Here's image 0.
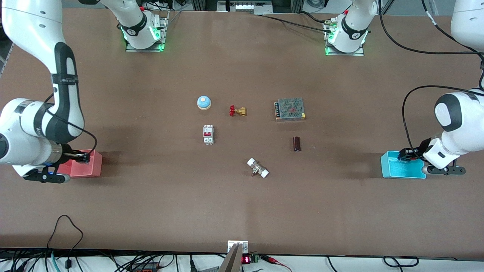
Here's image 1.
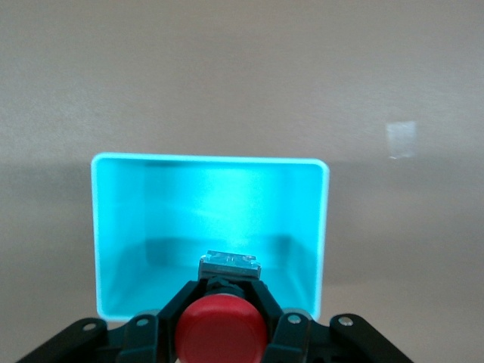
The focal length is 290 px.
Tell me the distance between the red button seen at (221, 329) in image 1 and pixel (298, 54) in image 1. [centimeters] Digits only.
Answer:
21.9
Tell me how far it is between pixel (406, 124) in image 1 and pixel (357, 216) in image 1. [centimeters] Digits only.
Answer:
9.0
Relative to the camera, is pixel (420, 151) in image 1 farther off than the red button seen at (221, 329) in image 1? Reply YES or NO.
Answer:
YES
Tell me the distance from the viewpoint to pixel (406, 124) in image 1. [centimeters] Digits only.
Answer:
25.2
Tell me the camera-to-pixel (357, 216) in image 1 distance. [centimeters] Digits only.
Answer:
26.2
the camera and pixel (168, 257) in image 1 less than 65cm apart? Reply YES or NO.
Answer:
YES
